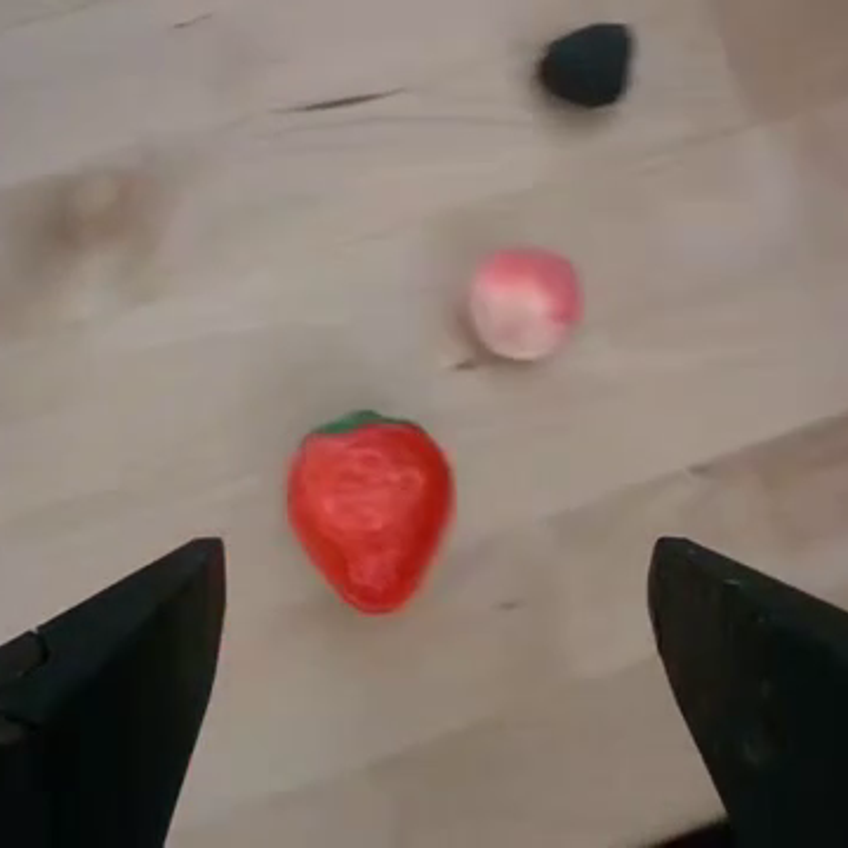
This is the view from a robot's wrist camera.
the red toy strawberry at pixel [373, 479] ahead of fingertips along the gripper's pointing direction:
7 cm
